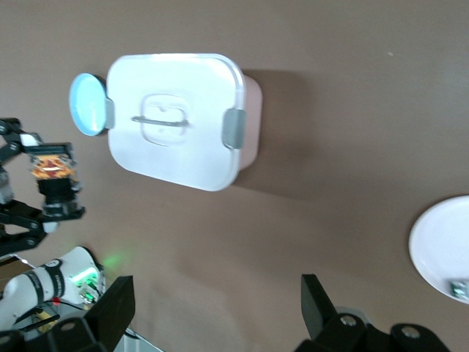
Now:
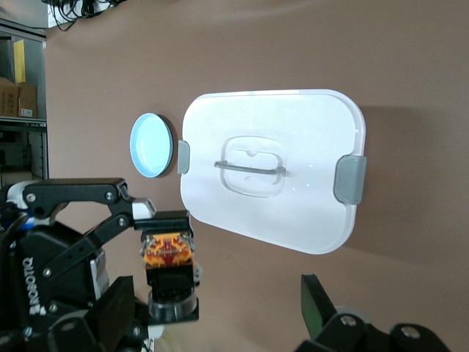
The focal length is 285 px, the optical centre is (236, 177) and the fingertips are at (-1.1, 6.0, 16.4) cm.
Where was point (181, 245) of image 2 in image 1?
[61, 164]
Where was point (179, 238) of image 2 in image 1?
[58, 159]
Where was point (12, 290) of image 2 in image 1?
out of view
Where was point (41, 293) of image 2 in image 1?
out of view
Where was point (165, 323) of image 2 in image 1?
[57, 220]
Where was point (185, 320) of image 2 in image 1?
[71, 218]
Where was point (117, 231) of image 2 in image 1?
[10, 153]
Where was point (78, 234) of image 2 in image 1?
out of view
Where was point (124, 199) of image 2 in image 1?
[15, 131]
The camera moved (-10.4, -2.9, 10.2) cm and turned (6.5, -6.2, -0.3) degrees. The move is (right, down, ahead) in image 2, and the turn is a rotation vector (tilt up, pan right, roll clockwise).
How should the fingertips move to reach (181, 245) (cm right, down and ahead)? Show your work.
Match in image 1: (61, 164)
Lens distortion: small
With the camera's turn undone = (61, 164) rotated by (-6.5, 6.2, 0.3) degrees = (101, 195)
Parallax in x = 101 − 181 = -80 px
Pixels from centre = 101 − 236 = -135 px
Depth = (focal length × move right − pixels from centre × move ahead) ÷ parallax = (285 × (-10.4) − (-135) × 10.2) ÷ (-80) = (-2964 − (-1377)) ÷ (-80) = -1587 ÷ (-80) = 19.8 cm
Right of the camera = (x − centre x) × depth ÷ focal length = (181 − 236) × 19.8 ÷ 285 = -3.8 cm
Down from the camera = (y − centre y) × depth ÷ focal length = (245 − 177) × 19.8 ÷ 285 = 4.7 cm
From the fingertips = (right, down, depth) − fingertips = (-3.8, 4.7, 19.8) − (-1.1, 6.0, 16.4) = (-2.7, -1.3, 3.4) cm
Between the fingers? no
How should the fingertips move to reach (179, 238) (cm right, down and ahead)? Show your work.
Match in image 1: (58, 159)
Lens distortion: small
With the camera's turn undone = (58, 159) rotated by (-6.5, 6.2, 0.3) degrees = (98, 191)
Parallax in x = 98 − 179 = -81 px
Pixels from centre = 98 − 236 = -138 px
Depth = (focal length × move right − pixels from centre × move ahead) ÷ parallax = (285 × (-10.4) − (-138) × 10.2) ÷ (-81) = (-2964 − (-1407.6)) ÷ (-81) = -1556.4 ÷ (-81) = 19.2 cm
Right of the camera = (x − centre x) × depth ÷ focal length = (179 − 236) × 19.2 ÷ 285 = -3.8 cm
Down from the camera = (y − centre y) × depth ÷ focal length = (238 − 177) × 19.2 ÷ 285 = 4.1 cm
From the fingertips = (right, down, depth) − fingertips = (-3.8, 4.1, 19.2) − (-1.1, 6.0, 16.4) = (-2.7, -1.9, 2.8) cm
Between the fingers? no
